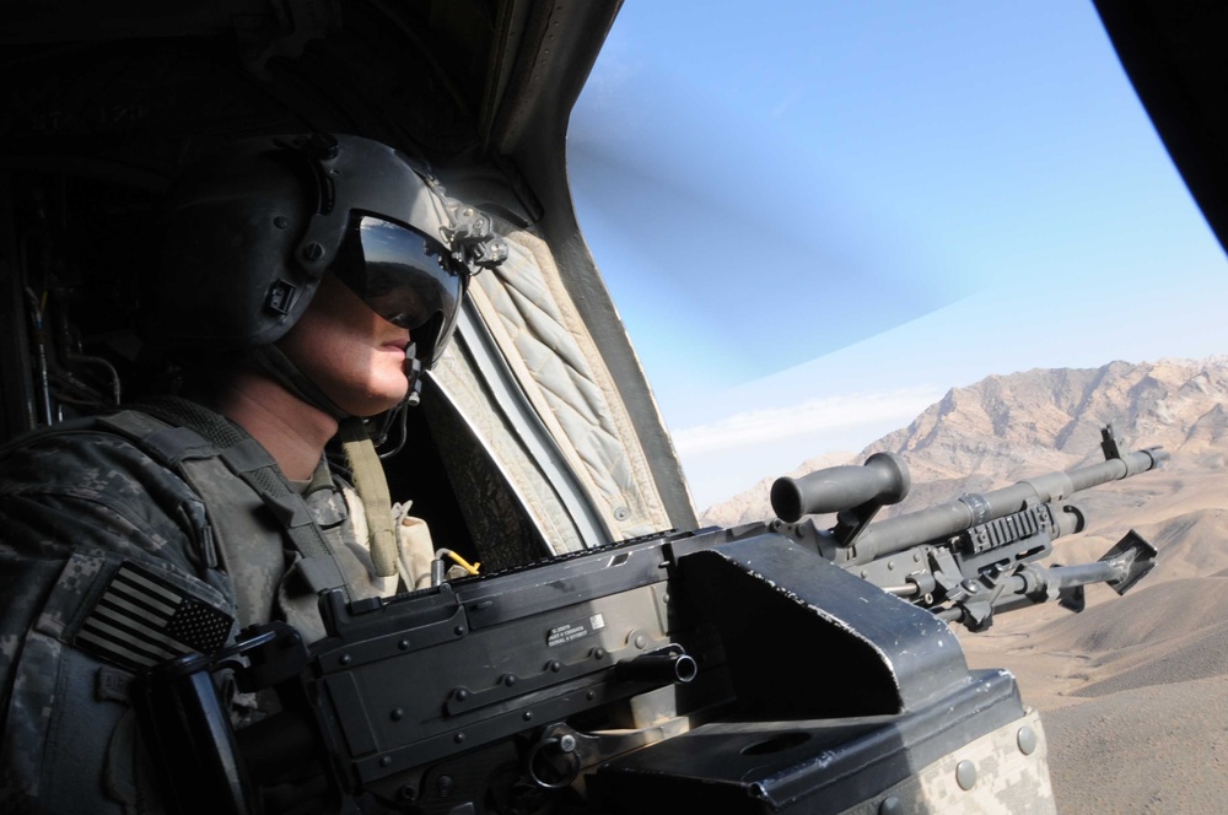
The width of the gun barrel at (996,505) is 3.0cm.
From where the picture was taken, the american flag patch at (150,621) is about 72.3cm away.
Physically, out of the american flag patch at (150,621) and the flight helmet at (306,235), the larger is the flight helmet.
